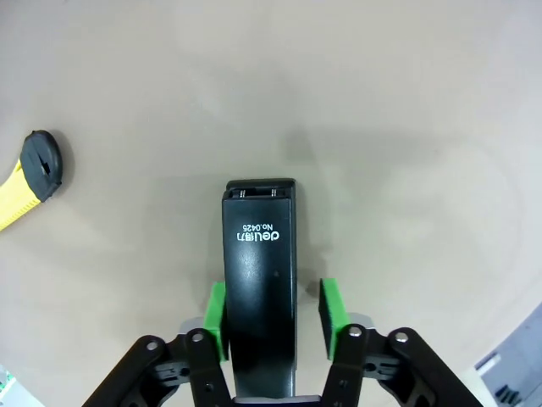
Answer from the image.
**Question:** Does the camera see pixel column 158, row 183 at a greater distance than pixel column 283, row 294?
**Answer:** yes

**Question:** Does the camera see pixel column 465, row 394 at a greater distance than pixel column 290, row 256?
**Answer:** no

**Question:** Does the camera see pixel column 288, row 354 at a greater distance than pixel column 174, row 184?
**Answer:** no

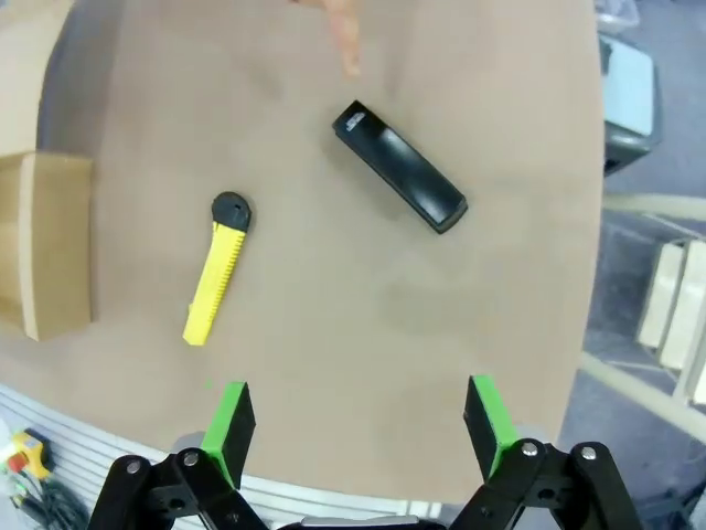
**Question:** Does the camera see pixel column 458, row 225 at a greater distance than pixel column 56, row 474?
**Answer:** no

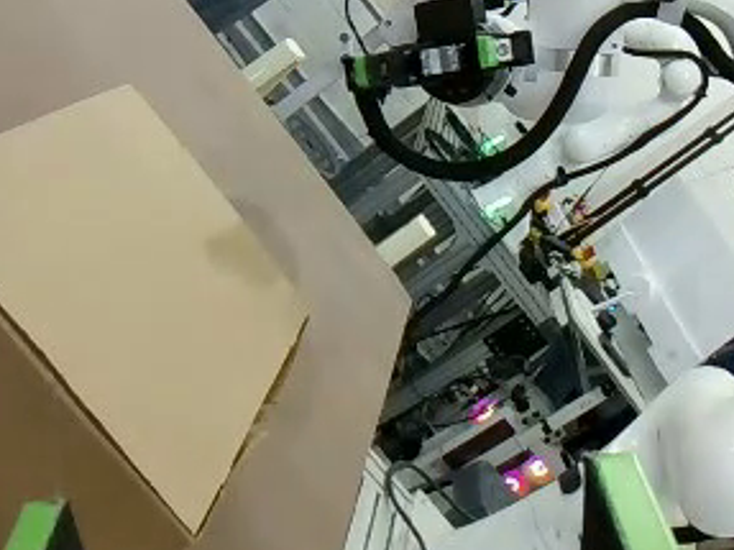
**Question:** Does the camera see pixel column 310, row 451 at a greater distance than pixel column 428, row 333?
**Answer:** no

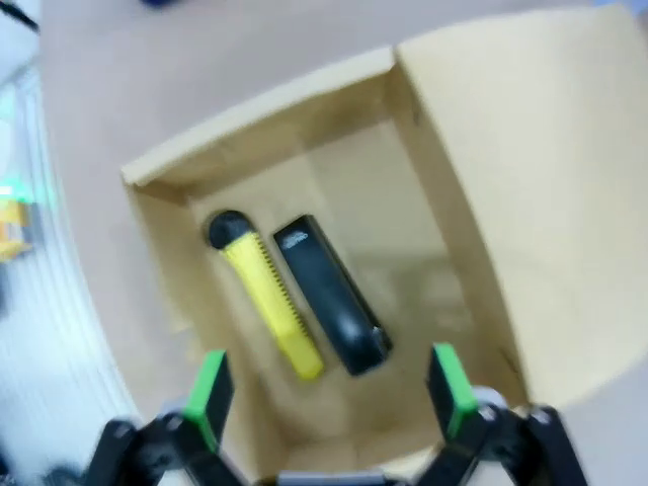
**Question:** Does the camera see pixel column 192, row 52 at a greater distance than pixel column 157, row 430?
**Answer:** yes

